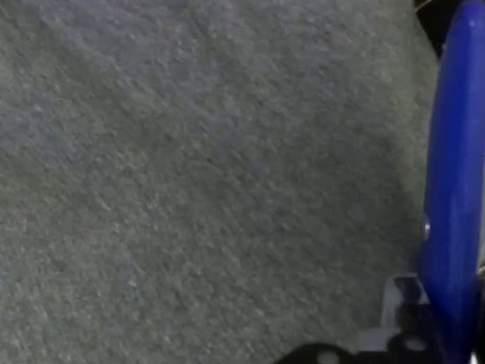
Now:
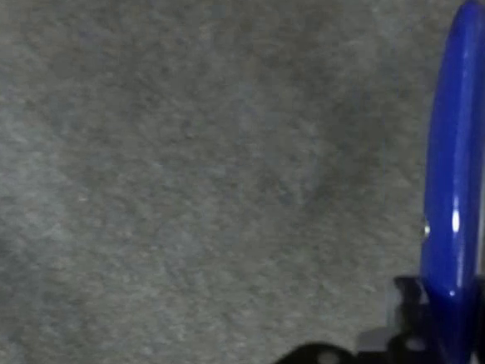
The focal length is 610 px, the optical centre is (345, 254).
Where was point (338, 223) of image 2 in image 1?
[291, 297]
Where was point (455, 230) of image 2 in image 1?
moved
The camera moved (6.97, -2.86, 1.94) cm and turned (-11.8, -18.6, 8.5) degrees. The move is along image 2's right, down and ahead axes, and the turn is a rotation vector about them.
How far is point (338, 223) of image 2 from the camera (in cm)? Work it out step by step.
Match in image 1: (291, 297)
Lens distortion: small
Corrected for the turn = (291, 297) rotated by (11.8, 18.6, -8.5) degrees = (490, 162)
Disparity in x = 490 − 338 = 152 px
Pixels from centre = 490 − 345 = 145 px
Depth = (focal length × move right − pixels from centre × move ahead) / disparity = (610 × 6.97 − 145 × 1.94) / 152 = (4251.7 − 281.3) / 152 = 3970.4 / 152 = 26.1 cm
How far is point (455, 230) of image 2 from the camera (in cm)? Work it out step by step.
Match in image 1: it moved, so can't triangulate
Depth ≈ 15.8 cm
